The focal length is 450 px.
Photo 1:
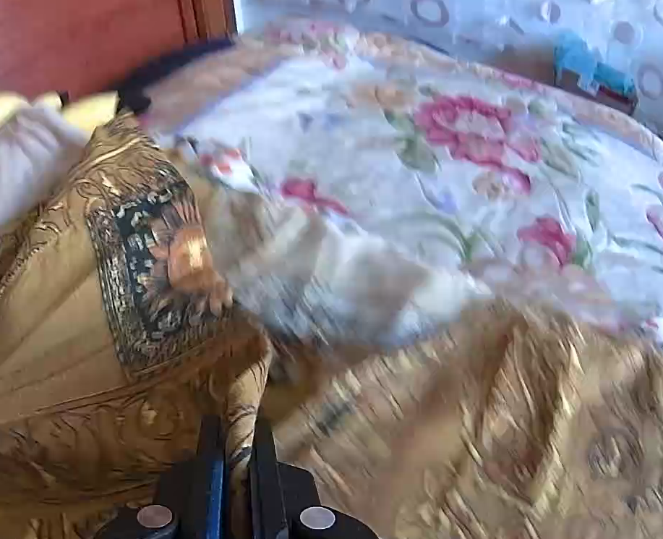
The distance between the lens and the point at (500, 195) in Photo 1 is 25 inches.
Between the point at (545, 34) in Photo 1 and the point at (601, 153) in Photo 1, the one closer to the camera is the point at (601, 153) in Photo 1.
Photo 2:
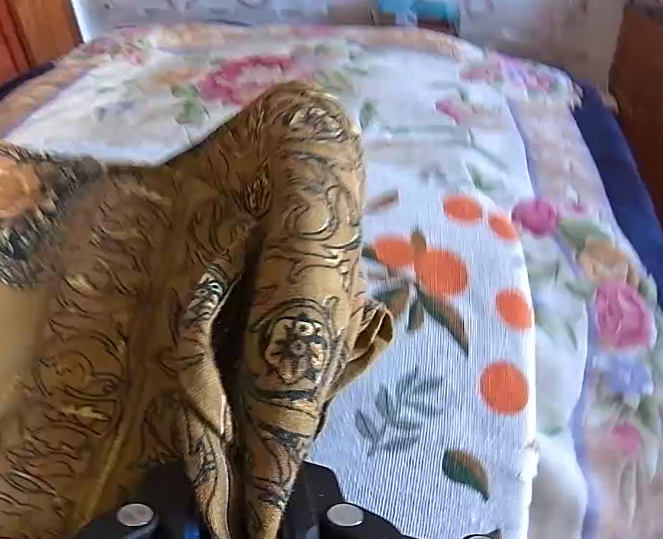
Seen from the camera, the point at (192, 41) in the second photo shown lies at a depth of 43 inches.
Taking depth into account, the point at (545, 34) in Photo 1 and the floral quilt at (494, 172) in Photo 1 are 46 inches apart.
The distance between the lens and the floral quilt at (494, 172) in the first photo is 27 inches.
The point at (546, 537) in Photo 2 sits 14 inches from the camera.
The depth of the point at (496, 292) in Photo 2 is 8 inches.
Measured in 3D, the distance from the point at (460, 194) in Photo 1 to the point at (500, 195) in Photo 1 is 3 inches.
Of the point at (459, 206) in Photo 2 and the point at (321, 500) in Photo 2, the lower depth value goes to the point at (321, 500) in Photo 2.
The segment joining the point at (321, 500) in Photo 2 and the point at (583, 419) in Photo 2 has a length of 19 inches.
